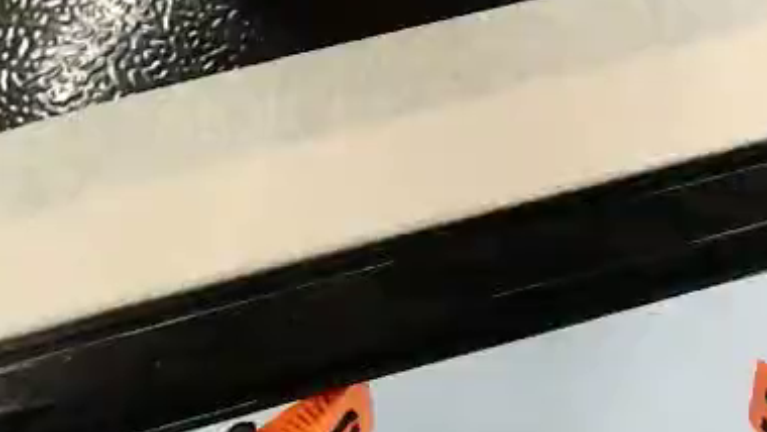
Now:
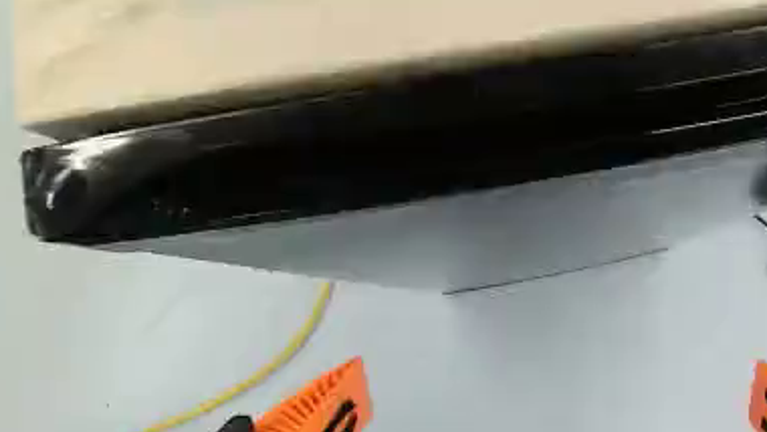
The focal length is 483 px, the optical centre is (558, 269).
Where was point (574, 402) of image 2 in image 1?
[560, 370]
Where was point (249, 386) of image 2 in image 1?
hidden
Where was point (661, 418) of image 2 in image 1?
[647, 381]
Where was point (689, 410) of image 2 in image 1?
[675, 371]
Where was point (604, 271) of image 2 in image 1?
hidden
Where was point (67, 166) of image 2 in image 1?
out of view
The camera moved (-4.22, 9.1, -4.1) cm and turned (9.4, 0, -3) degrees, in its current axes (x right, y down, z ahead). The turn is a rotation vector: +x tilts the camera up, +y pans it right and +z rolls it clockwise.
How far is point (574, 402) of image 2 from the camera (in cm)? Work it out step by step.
In image 1: (560, 370)
Lens distortion: small
Corrected for the turn = (560, 370) rotated by (-9.4, 0, 3) degrees = (552, 456)
Shift in y = 456 - 402 = 54 px
Pixels from centre = 456 - 269 = 187 px
Depth = (focal length * move down - pixels from centre * move ahead) / shift = (483 * 9.1 - 187 * (-4.1)) / 54 = (4395.3 - (-766.7)) / 54 = 5162 / 54 = 95.6 cm
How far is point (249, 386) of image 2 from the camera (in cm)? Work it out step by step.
In image 1: hidden, so can't triangulate
Depth by eye: about 89.3 cm
